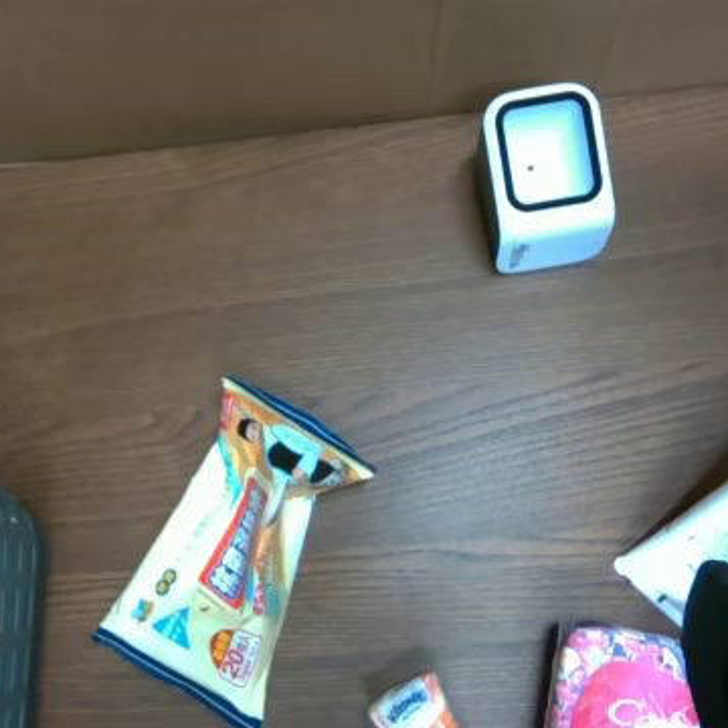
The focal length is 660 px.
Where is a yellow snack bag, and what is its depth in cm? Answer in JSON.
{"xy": [193, 619], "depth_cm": 46.1}
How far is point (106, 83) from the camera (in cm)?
56.5
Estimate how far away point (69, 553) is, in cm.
51.7
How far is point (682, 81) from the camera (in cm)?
58.7
